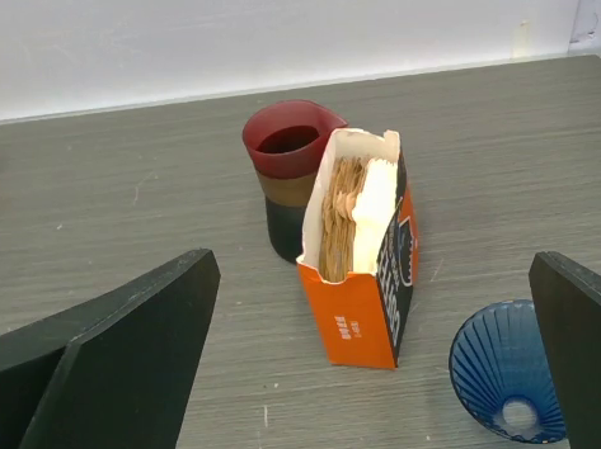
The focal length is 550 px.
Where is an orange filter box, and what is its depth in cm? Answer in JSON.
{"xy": [358, 305], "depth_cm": 35.7}
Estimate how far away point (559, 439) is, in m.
0.361
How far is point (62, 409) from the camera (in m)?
0.079
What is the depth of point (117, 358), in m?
0.096
